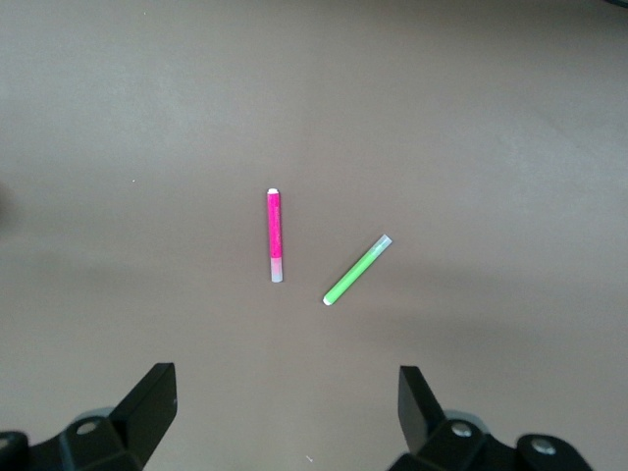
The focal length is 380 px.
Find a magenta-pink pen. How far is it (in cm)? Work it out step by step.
Pixel: (273, 200)
Edges: (273, 188), (276, 281)
Span in the image = √((276 - 273)² + (281 - 188)²) = 93 px
Physical span ≈ 13.4 cm
Distance = focal length · physical span / span in the image = 380 · 13.4 / 93 = 54.8 cm
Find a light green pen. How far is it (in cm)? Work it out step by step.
Pixel: (363, 264)
Edges: (324, 304), (388, 237)
Span in the image = √((388 - 324)² + (304 - 237)²) = 93 px
Physical span ≈ 13.4 cm
Distance = focal length · physical span / span in the image = 380 · 13.4 / 93 = 54.8 cm
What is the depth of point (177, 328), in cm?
57.1
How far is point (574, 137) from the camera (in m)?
0.525
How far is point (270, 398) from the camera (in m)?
0.592
